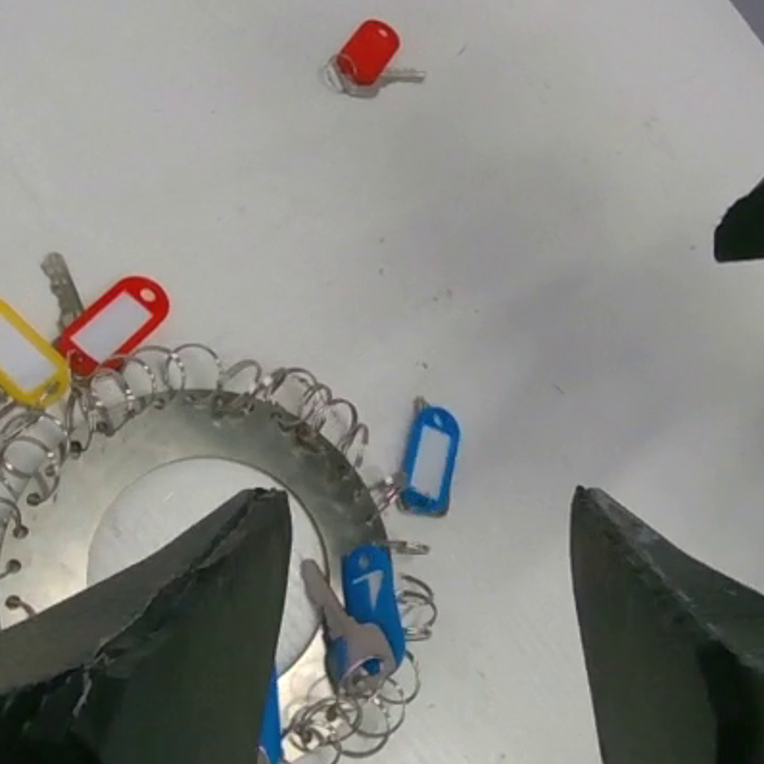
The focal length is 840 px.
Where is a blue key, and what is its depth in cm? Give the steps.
Position in the image: (432, 438)
Edge pixels: (422, 512), (438, 408)
Span in pixels = √((438 - 422)² + (512 - 408)²) = 105 px
True span ≈ 4.5 cm
Depth = focal length · true span / span in pixels = 840 · 4.5 / 105 = 36.0 cm
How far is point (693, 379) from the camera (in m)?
0.45
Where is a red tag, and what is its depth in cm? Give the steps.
Position in the image: (127, 313)
Edge pixels: (71, 368), (156, 283)
Span in pixels = √((156 - 71)² + (368 - 283)²) = 120 px
True span ≈ 4.6 cm
Depth = focal length · true span / span in pixels = 840 · 4.6 / 120 = 32.2 cm
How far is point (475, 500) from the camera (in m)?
0.36
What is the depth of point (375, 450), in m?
0.34
